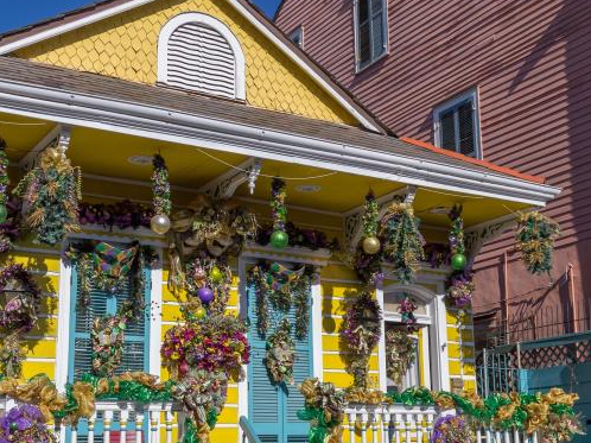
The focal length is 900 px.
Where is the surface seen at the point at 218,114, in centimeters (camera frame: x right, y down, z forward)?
(-81, -112, 956)

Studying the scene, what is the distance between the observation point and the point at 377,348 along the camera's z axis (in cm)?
1119

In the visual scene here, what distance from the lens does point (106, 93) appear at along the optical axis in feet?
29.0

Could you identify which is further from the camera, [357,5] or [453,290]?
[357,5]

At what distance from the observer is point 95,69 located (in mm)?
10737

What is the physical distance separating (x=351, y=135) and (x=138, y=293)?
3.47 metres

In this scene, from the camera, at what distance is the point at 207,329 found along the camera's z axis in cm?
950

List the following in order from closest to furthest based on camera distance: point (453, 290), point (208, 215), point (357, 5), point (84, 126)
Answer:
point (84, 126)
point (208, 215)
point (453, 290)
point (357, 5)

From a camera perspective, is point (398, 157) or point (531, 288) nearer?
point (398, 157)

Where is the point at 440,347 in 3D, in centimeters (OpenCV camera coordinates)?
(188, 163, 1169)

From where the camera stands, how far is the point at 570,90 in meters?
13.7

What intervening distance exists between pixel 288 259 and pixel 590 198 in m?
4.92

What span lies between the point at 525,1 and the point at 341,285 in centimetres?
640

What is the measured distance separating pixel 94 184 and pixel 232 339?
7.23ft

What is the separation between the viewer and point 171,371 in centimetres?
949

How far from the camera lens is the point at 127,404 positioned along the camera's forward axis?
7.87 meters

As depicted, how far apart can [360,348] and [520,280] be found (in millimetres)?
4217

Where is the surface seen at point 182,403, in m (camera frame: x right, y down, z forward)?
(-1.01, 1.61, 7.89)

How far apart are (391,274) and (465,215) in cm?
143

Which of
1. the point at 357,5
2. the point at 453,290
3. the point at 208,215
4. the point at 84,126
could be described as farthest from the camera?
the point at 357,5

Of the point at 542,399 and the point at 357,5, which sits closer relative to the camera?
the point at 542,399

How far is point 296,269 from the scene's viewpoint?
35.3 ft

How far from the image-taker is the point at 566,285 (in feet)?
43.3
